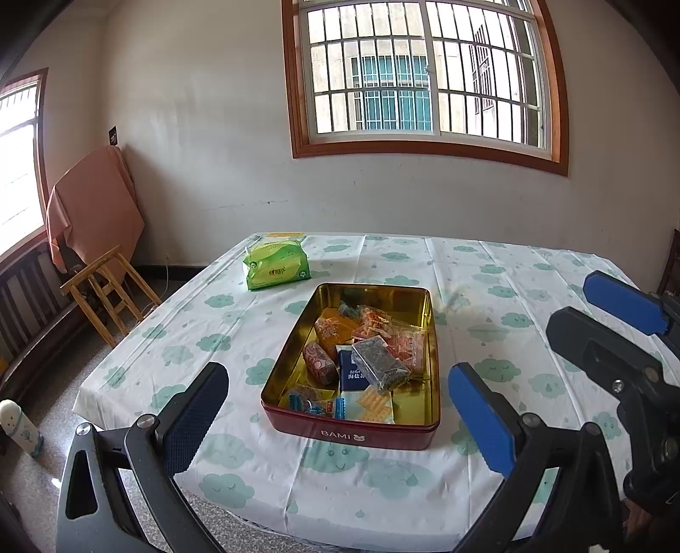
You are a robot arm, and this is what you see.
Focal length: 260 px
How far is the worktop near (501,272) from where the picture was taken in inches? Leave out the unit.
20.4

How far is pixel (381,102) from where the picture was taken in inches? Leave out the unit.
48.2

How far is pixel (243,100) from where the picture was taken in inches? Leave out the unit.
46.0

How far is pixel (355,416) from where the picture was taken in inches? Leave out the unit.
9.7

How far is pixel (389,457) from where the picture was taken in inches? Leave out the unit.
8.7

How far is pixel (172,186) from where the picture was taken in inches? Leave out the unit.
61.6

Which is farther out, pixel (335,444) or pixel (437,114)?
pixel (437,114)

Estimate the real-world distance between the worktop near (501,272) and pixel (172,186). I need it in inches. Leave out the unit.
81.1

